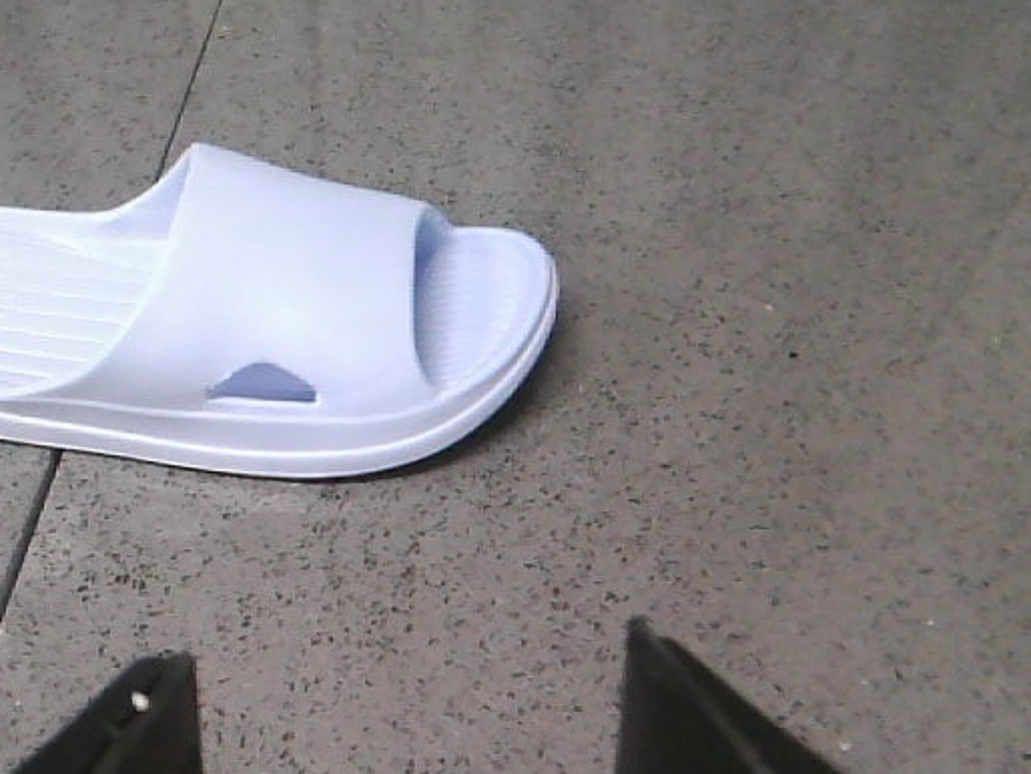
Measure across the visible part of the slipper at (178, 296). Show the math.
Actual size ≈ 9.8 cm
Edges: (154, 459), (201, 146)
Apparent size = √((201 - 154)² + (459 - 146)²) = 317 px
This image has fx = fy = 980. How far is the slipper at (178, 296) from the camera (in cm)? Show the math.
Distance from the camera = focal length · actual size / apparent size = 980 · 9.8 / 317 = 30.3 cm
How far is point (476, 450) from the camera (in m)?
0.31
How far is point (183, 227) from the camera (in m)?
0.29
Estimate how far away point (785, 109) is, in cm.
44.3
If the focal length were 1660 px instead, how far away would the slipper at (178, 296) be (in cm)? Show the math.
Distance from the camera = focal length · actual size / apparent size = 1660 · 9.8 / 317 = 51.3 cm
